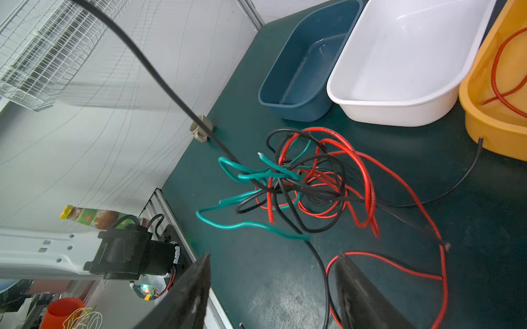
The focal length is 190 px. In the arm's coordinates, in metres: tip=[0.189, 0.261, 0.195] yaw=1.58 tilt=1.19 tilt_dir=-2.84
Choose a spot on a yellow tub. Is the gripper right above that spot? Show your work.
Yellow tub: at (493, 122)
Spot straight below the gripper: (362, 284)
Error right in the image ≈ 0.152 m
Error up in the image ≈ 0.101 m
Image right, in the arm's axes = (cos(yaw), sin(yaw)) = (cos(1.58), sin(1.58)) = (-0.009, 1.000)
Image up, in the arm's axes = (-sin(yaw), cos(yaw)) = (-1.000, -0.009)
Move = error right · image right + error up · image up = 0.152 · (-0.009, 1.000) + 0.101 · (-1.000, -0.009) = (-0.102, 0.151) m
Goal = tip + move = (0.189, 0.261) + (-0.102, 0.151) = (0.087, 0.412) m
Length of the move = √((-0.102)² + 0.151²) = 0.182 m
Lined up (within 0.02 m)? 0.182 ≥ 0.02, so no
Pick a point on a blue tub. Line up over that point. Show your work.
Blue tub: at (291, 91)
Spot straight below the gripper: (362, 284)
Error right in the image ≈ -0.057 m
Error up in the image ≈ 0.369 m
Image right, in the arm's axes = (cos(yaw), sin(yaw)) = (cos(1.58), sin(1.58)) = (-0.009, 1.000)
Image up, in the arm's axes = (-sin(yaw), cos(yaw)) = (-1.000, -0.009)
Move = error right · image right + error up · image up = -0.057 · (-0.009, 1.000) + 0.369 · (-1.000, -0.009) = (-0.368, -0.060) m
Goal = tip + move = (0.189, 0.261) + (-0.368, -0.060) = (-0.179, 0.201) m
Length of the move = √((-0.368)² + (-0.060)²) = 0.373 m
Lined up already (within 0.02 m)? 0.373 ≥ 0.02, so no
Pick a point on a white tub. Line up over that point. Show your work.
White tub: at (403, 65)
Spot straight below the gripper: (362, 284)
Error right in the image ≈ 0.144 m
Error up in the image ≈ 0.276 m
Image right, in the arm's axes = (cos(yaw), sin(yaw)) = (cos(1.58), sin(1.58)) = (-0.009, 1.000)
Image up, in the arm's axes = (-sin(yaw), cos(yaw)) = (-1.000, -0.009)
Move = error right · image right + error up · image up = 0.144 · (-0.009, 1.000) + 0.276 · (-1.000, -0.009) = (-0.277, 0.142) m
Goal = tip + move = (0.189, 0.261) + (-0.277, 0.142) = (-0.088, 0.403) m
Length of the move = √((-0.277)² + 0.142²) = 0.311 m
Lined up already (within 0.02 m)? 0.311 ≥ 0.02, so no
